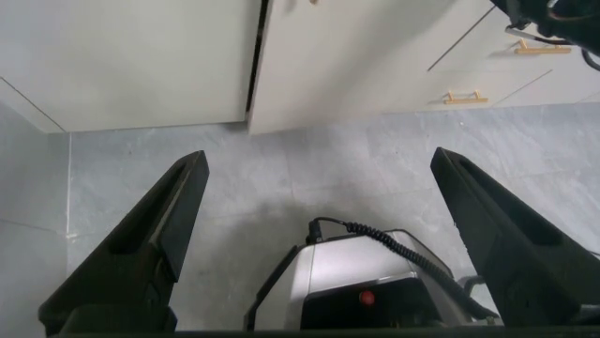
Question: Please tell me the depth of the surface at [546, 178] as seen from the camera. Give it in centimetres.
Answer: The surface at [546, 178] sits about 112.7 cm away.

Question: Who is nearer to the camera, the grey tiled floor seen at [309, 178] or the surface at [427, 15]?
Answer: The surface at [427, 15] is closer to the camera.

Question: How much is the distance from the grey tiled floor seen at [309, 178] to the surface at [154, 151]? Give it in centimetres.
Answer: Best guess: 43.8 cm.

Question: Depth order question: does the surface at [245, 83] come after the surface at [335, 97] going away from the camera? True or false?
Answer: False.

Question: Range to the surface at [154, 151]? Give it in centimetres.
Answer: The surface at [154, 151] sits about 82.8 cm away.

